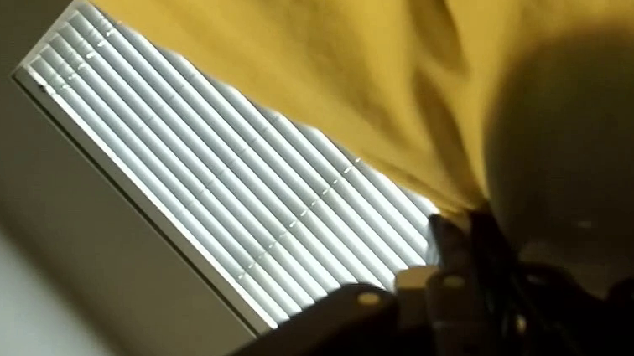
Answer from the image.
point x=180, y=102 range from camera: 161.5 centimeters
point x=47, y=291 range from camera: 173.5 centimeters
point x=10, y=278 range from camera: 168.6 centimeters
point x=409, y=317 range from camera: 12.2 centimeters
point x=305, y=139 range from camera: 152.7 centimeters
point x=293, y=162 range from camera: 154.6 centimeters
